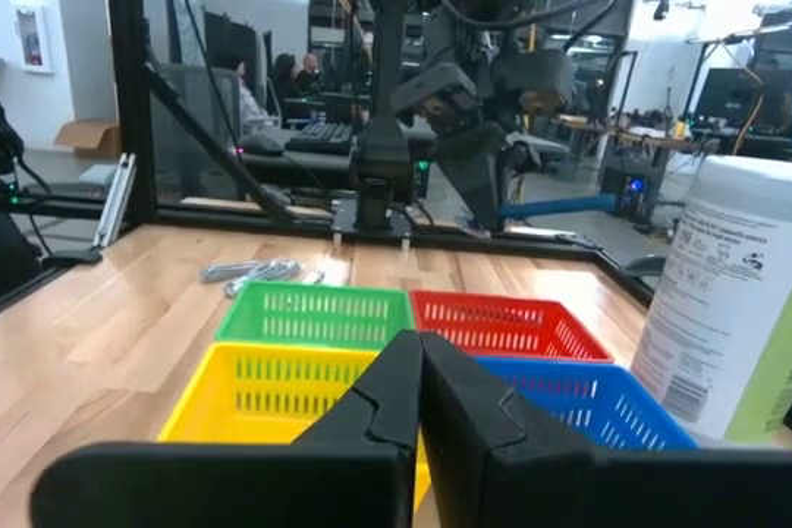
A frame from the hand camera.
am i left of the blue tray at [591, 395]
(Y/N) Answer: Y.
If the hand keeps moving straight where it points, how far until the fingertips are level with the green tray at [285, 313]? (in meters) Answer: 0.309 meters more.
Can you tell me the distance from the gripper's fingers to the red tray at [493, 324]? (in meters) Answer: About 0.370 meters straight-line.
What is the depth gap between the gripper fingertips and the blue tray at [591, 395], along the approach direction only? (in meters) Answer: Around 0.207 meters to go.
Sideways adjustment for the green tray at [285, 313]? (in meters) Answer: Probably 0.101 meters left.
From the wrist camera's point of view, how high or low is the blue tray at [591, 395] relative to the gripper's aim? (in meters) Answer: You need 0.161 meters down.
